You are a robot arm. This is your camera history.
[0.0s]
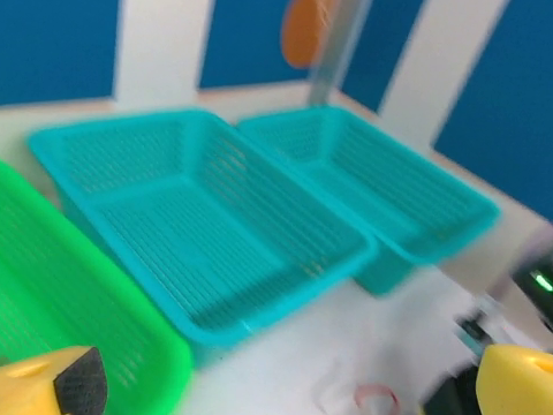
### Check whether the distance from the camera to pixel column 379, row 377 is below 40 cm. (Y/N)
N

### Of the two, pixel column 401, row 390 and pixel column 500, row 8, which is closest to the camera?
The nearer to the camera, of pixel column 401, row 390 and pixel column 500, row 8, is pixel column 401, row 390.

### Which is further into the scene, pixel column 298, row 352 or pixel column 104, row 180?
Given pixel column 298, row 352 and pixel column 104, row 180, the farther one from the lens is pixel column 104, row 180.

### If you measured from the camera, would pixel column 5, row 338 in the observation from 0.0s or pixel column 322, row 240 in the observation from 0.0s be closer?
Between pixel column 322, row 240 in the observation from 0.0s and pixel column 5, row 338 in the observation from 0.0s, the nearer to the camera turns out to be pixel column 5, row 338 in the observation from 0.0s.

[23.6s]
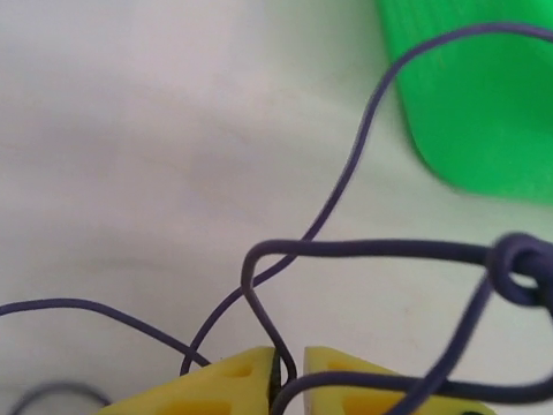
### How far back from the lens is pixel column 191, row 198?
Pixel column 191, row 198 is at a depth of 16.4 cm.

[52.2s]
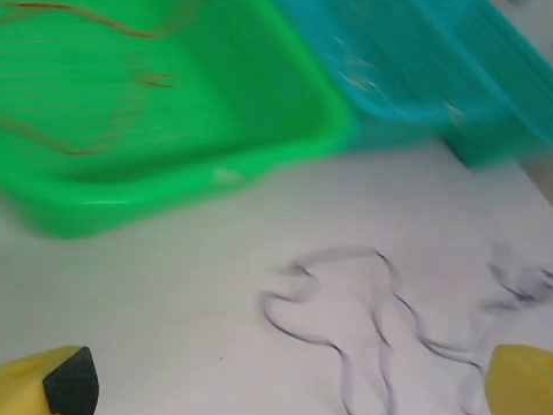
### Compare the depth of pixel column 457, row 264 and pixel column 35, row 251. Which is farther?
Checking pixel column 457, row 264 against pixel column 35, row 251, the farther from the camera turns out to be pixel column 457, row 264.

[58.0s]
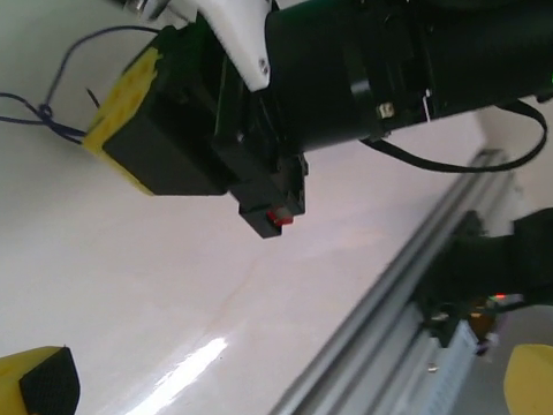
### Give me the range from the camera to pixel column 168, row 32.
The distance from the camera to pixel column 168, row 32 is 18.9 cm.

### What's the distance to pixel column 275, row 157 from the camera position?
The scene depth at pixel column 275, row 157 is 16.2 cm.

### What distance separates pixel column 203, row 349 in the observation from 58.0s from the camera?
Pixel column 203, row 349 in the observation from 58.0s lies at roughly 26.7 cm from the camera.

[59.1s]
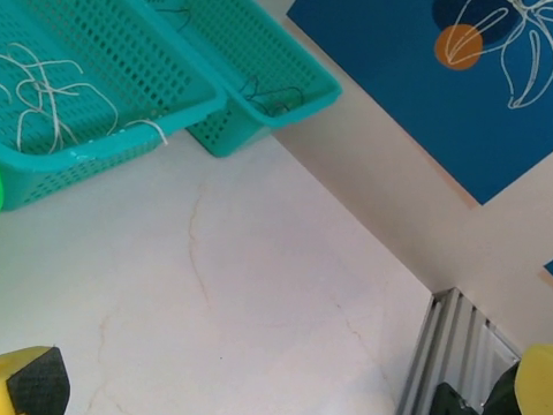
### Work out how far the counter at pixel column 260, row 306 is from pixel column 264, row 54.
distance from the counter at pixel column 260, row 306 to pixel column 264, row 54 is roughly 42.0 cm

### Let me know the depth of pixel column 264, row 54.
The distance between the camera and pixel column 264, row 54 comes out to 71.0 cm.

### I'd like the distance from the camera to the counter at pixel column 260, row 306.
From the viewpoint of this photo, the counter at pixel column 260, row 306 is 46.4 cm away.

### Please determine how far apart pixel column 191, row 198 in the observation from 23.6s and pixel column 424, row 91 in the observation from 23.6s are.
The distance from pixel column 191, row 198 in the observation from 23.6s to pixel column 424, row 91 in the observation from 23.6s is 11.1 cm.

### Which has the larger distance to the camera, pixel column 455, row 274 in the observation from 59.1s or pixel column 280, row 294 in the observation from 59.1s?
Between pixel column 280, row 294 in the observation from 59.1s and pixel column 455, row 274 in the observation from 59.1s, the one that lies farther from the camera is pixel column 455, row 274 in the observation from 59.1s.

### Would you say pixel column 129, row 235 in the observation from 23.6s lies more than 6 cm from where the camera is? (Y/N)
Y

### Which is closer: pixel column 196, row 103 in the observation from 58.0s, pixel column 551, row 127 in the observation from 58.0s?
From the camera's viewpoint, the closer of pixel column 196, row 103 in the observation from 58.0s and pixel column 551, row 127 in the observation from 58.0s is pixel column 196, row 103 in the observation from 58.0s.

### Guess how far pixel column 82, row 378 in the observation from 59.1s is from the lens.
Pixel column 82, row 378 in the observation from 59.1s is at a depth of 32.4 cm.

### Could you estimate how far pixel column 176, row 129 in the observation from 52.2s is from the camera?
In camera coordinates, pixel column 176, row 129 in the observation from 52.2s has a depth of 38.0 cm.

